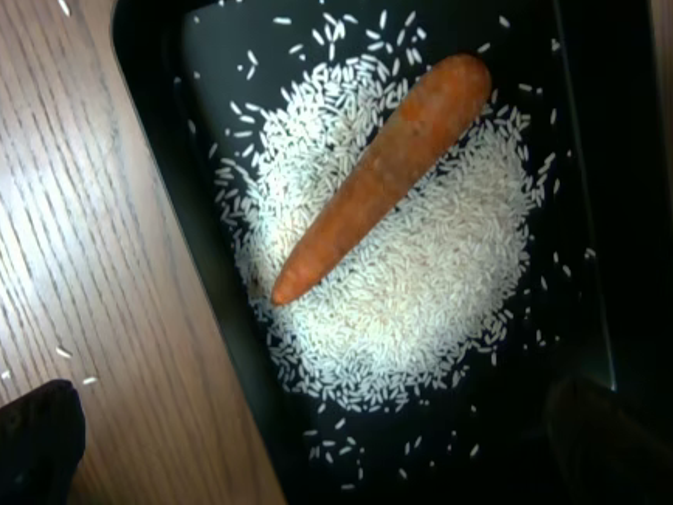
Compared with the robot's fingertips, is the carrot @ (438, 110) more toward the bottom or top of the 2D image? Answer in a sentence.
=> The carrot @ (438, 110) is nearer the top of the 2D image than the robot's fingertips.
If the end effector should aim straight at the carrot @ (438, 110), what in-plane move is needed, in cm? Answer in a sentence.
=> Move the gripper 4.9 cm right and 2.7 cm up.
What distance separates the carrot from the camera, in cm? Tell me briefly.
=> Roughly 19.3 cm.
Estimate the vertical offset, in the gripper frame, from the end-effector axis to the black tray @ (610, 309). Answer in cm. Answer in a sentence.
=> The TCP, moving up or down in gripper coordinates to center on the black tray @ (610, 309), needs to go 7.6 cm down.
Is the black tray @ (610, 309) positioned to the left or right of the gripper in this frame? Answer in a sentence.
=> The answer is right.
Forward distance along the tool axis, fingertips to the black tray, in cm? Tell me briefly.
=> 13.8 cm forward.
